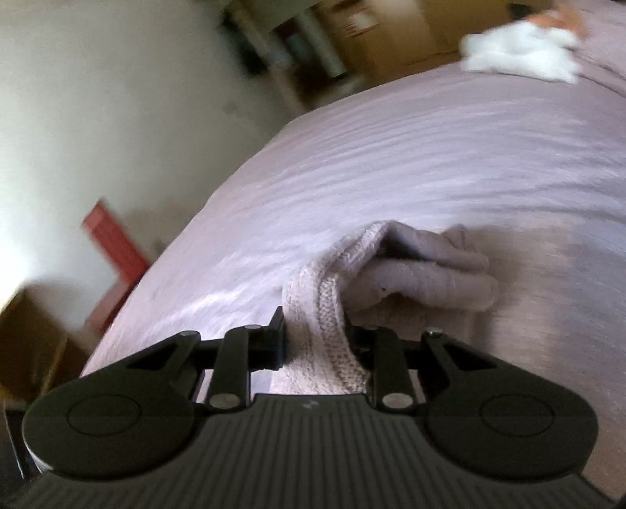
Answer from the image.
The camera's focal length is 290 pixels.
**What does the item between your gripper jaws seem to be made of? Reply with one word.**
Fabric

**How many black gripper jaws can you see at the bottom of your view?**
Two.

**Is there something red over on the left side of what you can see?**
Yes, there is a red object on the left, near the wall.

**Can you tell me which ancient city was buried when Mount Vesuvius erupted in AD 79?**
Pompeii was buried by the eruption of Mount Vesuvius in AD 79, along with nearby Herculaneum.

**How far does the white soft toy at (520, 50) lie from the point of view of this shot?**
0.52 m

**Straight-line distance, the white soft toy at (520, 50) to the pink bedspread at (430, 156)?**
0.52 m

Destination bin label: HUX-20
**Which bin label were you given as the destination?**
HUX-20.

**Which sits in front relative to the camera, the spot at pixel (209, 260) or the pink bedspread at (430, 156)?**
the pink bedspread at (430, 156)

